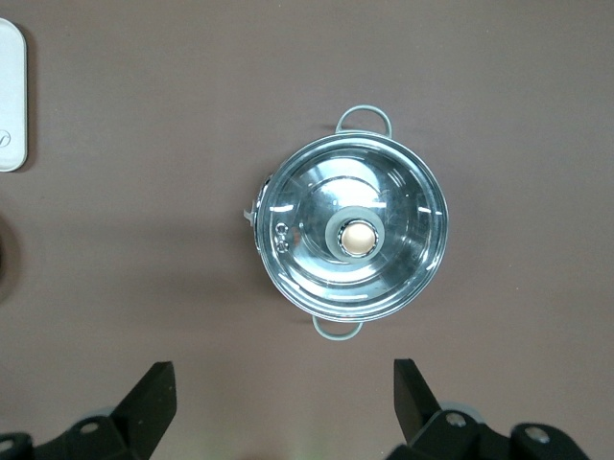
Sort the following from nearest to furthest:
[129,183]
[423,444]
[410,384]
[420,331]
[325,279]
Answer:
1. [423,444]
2. [410,384]
3. [325,279]
4. [129,183]
5. [420,331]

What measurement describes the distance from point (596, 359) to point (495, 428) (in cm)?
21.1

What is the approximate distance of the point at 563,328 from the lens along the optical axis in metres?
0.628

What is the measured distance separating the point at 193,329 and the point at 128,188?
25.2 centimetres

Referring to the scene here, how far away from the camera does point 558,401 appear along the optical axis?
0.649m

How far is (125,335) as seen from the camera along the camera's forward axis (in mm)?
619

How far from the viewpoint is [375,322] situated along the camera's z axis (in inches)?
24.51

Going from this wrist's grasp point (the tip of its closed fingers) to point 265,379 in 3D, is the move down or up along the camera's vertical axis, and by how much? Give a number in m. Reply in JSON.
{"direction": "down", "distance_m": 0.195}

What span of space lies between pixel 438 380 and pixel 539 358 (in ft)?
0.585

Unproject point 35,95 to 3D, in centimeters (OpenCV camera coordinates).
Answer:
(-41.6, -20.7, 55.7)

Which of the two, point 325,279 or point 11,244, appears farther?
point 11,244

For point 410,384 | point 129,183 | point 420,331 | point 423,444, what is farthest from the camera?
point 420,331

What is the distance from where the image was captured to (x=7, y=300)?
60.6cm

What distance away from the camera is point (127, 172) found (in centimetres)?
57.7

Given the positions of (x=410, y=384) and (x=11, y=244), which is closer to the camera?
(x=410, y=384)

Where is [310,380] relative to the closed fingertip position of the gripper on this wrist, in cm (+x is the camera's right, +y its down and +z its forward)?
(1.2, 19.8, 47.3)

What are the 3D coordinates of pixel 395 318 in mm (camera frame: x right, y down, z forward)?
(145, 146, 622)

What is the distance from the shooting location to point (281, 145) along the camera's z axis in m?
0.575

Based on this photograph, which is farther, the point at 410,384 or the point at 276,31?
the point at 276,31

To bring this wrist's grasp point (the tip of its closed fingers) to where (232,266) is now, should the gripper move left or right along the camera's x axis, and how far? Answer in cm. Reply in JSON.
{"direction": "left", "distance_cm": 11.4}

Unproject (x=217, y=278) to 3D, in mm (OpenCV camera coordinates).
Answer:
(-150, 77, 606)

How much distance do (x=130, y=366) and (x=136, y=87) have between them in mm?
456

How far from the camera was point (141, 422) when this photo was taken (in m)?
0.119

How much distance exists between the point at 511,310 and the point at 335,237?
0.383m

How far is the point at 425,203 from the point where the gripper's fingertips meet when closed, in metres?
0.378

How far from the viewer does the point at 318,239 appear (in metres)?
0.541

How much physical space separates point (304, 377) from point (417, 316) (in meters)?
0.219
